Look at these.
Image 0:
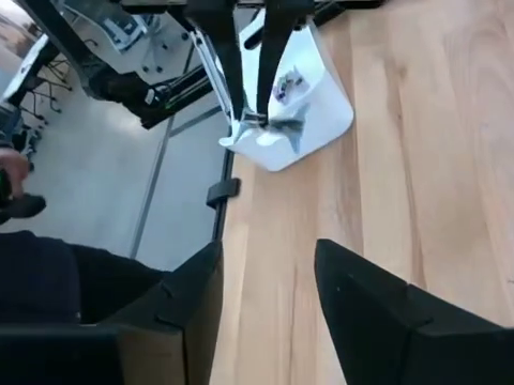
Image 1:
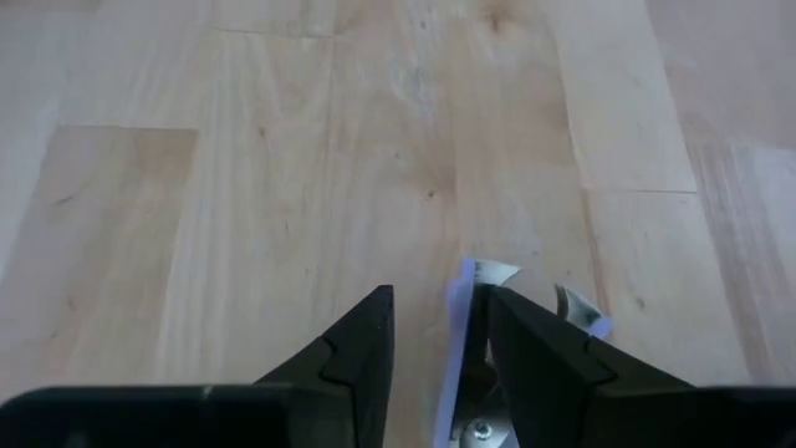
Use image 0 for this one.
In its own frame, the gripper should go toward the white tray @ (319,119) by 3.0 in right and 0.1 in up.
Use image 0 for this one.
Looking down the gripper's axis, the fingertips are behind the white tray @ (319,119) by 10.4 in.
